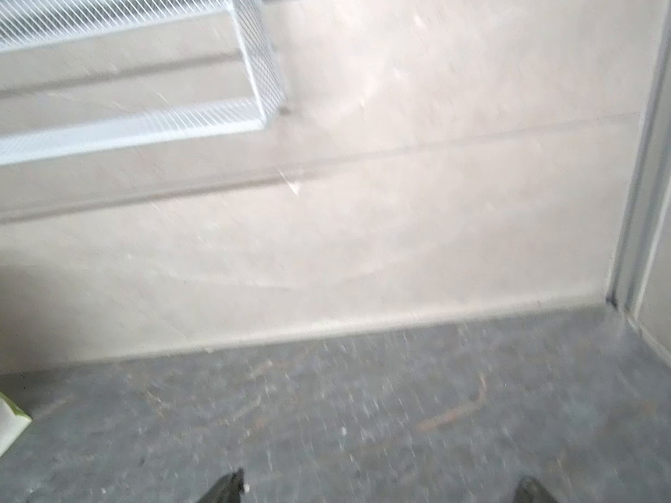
Please tell me the depth of pixel x=315, y=322 as seen from the camera. [centimeters] Number only. -> 57
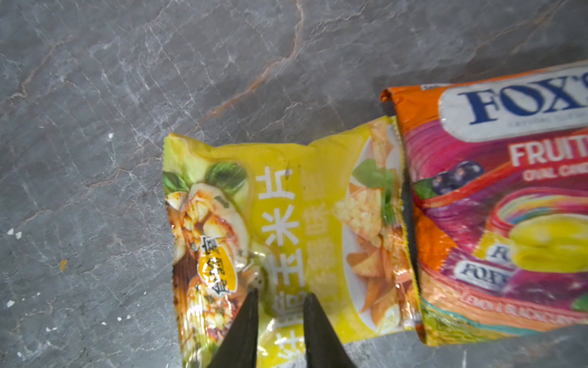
Please tell me the depth of pixel x=98, y=156 as seen from the camera. [centimeters] Number only. -> 16
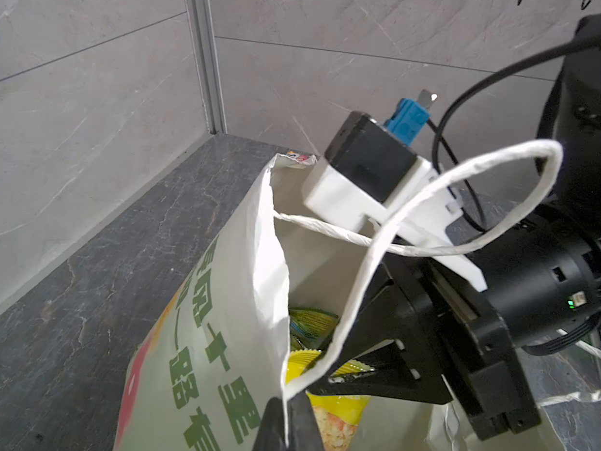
Please tell me the depth of pixel x=57, y=217 as seen from the camera. [centimeters] Number only. -> 49
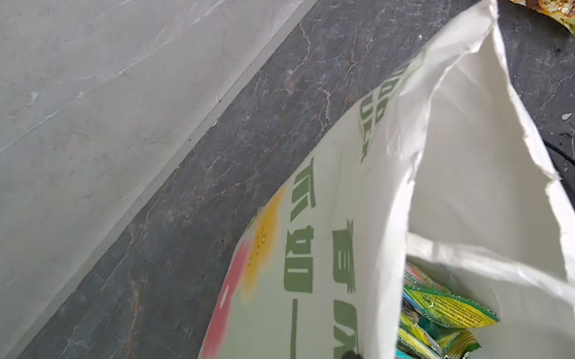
Please tell me the depth of pixel x=237, y=76 as seen from the camera. [centimeters] Number only. -> 50
